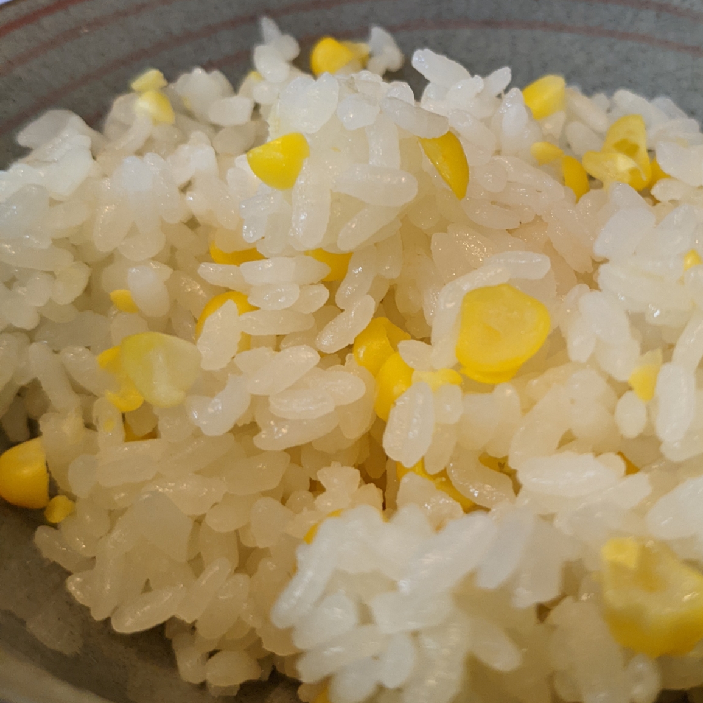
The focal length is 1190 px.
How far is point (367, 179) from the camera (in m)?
0.128
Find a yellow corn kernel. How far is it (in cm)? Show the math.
Location: (655, 597)
Edge pixels: (602, 546), (699, 640)
Size in pixels = √((699 - 602)² + (640 - 546)²) = 135 px
Actual size ≈ 1.2 cm
Depth = focal length · actual size / size in pixels = 1190 · 1.2 / 135 = 10.6 cm
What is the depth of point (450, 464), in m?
0.121
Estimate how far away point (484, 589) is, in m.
0.108
